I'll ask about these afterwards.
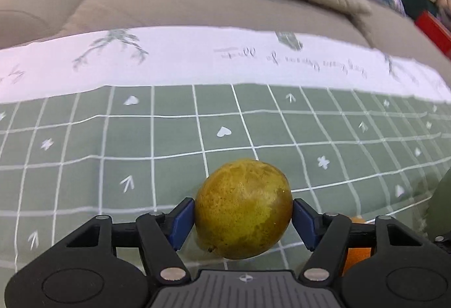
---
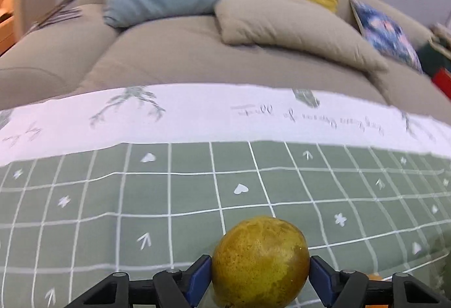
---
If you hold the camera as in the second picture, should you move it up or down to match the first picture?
down
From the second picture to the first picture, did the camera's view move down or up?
down
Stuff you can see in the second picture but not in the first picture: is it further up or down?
up
